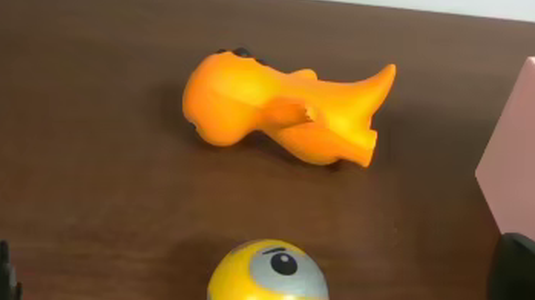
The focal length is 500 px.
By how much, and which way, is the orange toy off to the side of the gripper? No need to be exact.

Approximately 34 mm to the right.

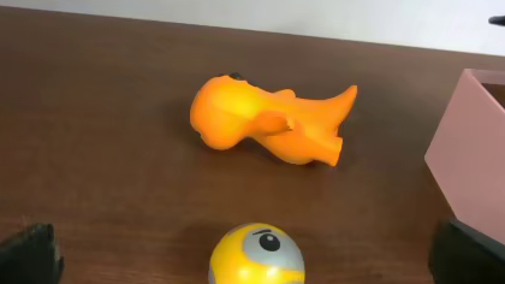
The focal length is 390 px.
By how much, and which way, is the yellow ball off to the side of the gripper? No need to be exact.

Approximately 5 mm to the right.

